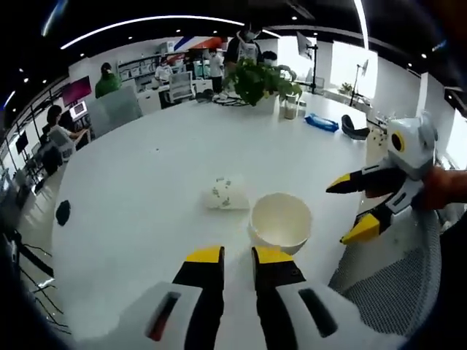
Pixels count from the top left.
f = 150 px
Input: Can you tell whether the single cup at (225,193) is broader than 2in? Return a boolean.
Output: true
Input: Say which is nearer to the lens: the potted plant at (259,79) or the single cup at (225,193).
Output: The single cup is nearer.
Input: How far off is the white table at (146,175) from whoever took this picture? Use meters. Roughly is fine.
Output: It's about 0.38m away.
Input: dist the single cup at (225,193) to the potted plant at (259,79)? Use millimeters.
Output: roughly 575mm
